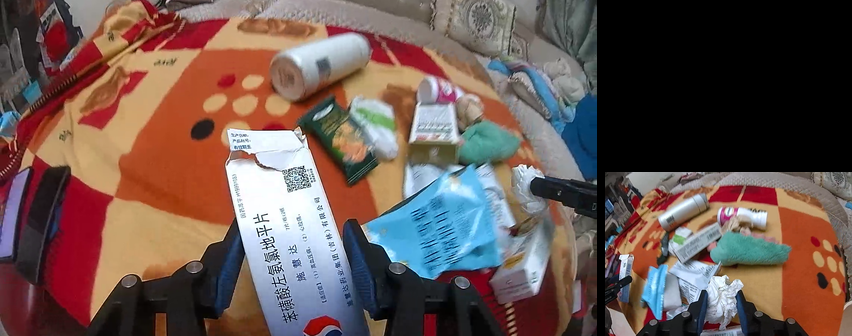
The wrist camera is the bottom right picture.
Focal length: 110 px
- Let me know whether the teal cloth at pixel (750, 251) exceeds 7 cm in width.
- No
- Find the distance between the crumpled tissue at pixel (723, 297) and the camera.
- The crumpled tissue at pixel (723, 297) sits about 10.8 cm away.
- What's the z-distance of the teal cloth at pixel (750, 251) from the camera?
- Somewhere near 15.4 cm.
